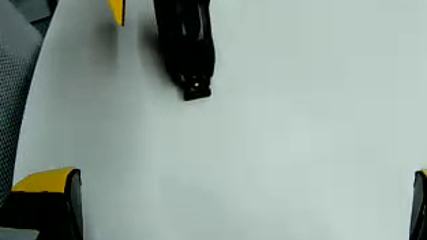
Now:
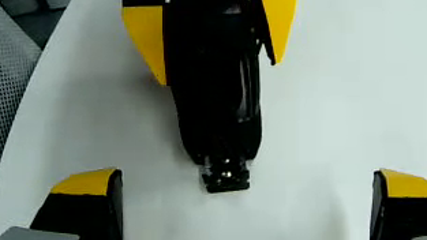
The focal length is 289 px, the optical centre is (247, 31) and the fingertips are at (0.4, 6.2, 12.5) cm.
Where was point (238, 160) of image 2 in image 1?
[202, 76]
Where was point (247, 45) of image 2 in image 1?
out of view
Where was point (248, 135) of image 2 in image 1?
[206, 56]
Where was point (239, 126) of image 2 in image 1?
[199, 43]
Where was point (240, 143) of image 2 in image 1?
[202, 61]
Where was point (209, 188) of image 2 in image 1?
[185, 96]
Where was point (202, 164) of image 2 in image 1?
[179, 81]
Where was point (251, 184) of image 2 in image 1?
[212, 92]
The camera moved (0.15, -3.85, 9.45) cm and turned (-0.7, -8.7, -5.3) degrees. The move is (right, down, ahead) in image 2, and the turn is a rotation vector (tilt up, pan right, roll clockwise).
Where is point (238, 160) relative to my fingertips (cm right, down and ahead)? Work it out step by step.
In image 1: (202, 76)
Lens distortion: too large to triangulate
Estimated depth: about 14.6 cm
Right of the camera: about -0.5 cm
Down from the camera: about 7.0 cm
Offset = (right, down, depth) - fingertips = (-0.5, 7.0, 14.6) - (0.4, 6.2, 12.5) = (-0.9, 0.8, 2.1) cm
Is that point where the fingertips would close? no
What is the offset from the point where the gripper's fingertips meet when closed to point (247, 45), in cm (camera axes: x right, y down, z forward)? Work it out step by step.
In image 1: out of view, so can't triangulate
Estimated depth: about 13.1 cm
Right of the camera = (x - centre x) * depth / focal length = (247 - 247) * 13.1 / 289 = 0.0 cm
Down from the camera = (y - centre y) * depth / focal length = (45 - 31) * 13.1 / 289 = 0.6 cm
Offset = (right, down, depth) - fingertips = (0.0, 0.6, 13.1) - (0.4, 6.2, 12.5) = (-0.4, -5.6, 0.6) cm
Is that point where the fingertips would close? no
